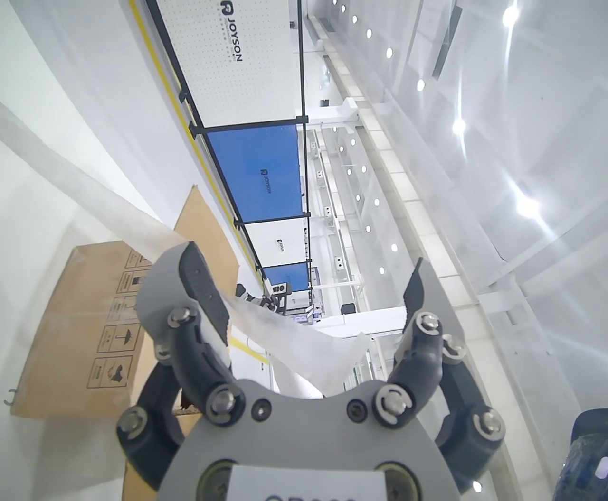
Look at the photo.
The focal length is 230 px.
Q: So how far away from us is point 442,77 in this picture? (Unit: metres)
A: 4.55
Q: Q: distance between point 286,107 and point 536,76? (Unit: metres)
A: 3.90
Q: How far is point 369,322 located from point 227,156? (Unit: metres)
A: 4.86
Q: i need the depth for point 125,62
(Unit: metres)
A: 1.30
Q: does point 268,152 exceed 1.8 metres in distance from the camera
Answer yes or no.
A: Yes
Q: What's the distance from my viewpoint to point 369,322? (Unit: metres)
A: 5.61
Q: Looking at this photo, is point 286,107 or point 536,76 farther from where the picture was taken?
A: point 536,76
